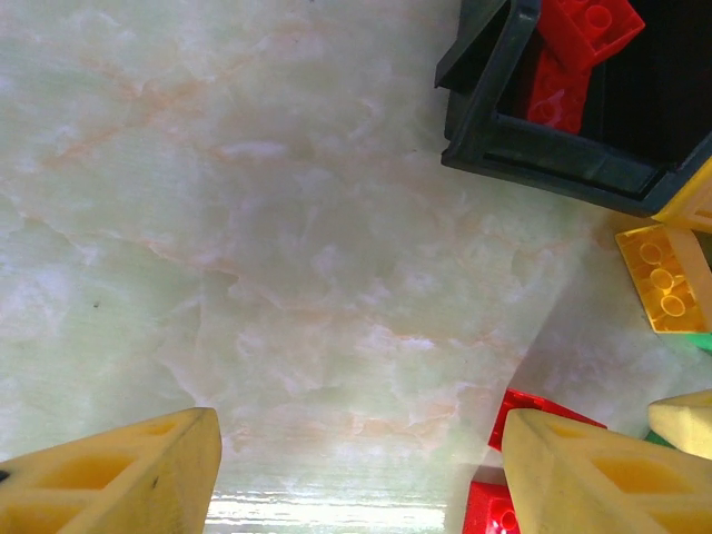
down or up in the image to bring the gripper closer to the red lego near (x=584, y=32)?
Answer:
Up.
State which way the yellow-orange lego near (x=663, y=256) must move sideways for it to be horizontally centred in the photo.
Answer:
Left.
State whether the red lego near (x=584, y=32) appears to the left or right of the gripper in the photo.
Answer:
Right.
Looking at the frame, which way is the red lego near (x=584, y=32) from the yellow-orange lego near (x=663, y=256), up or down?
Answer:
Up.
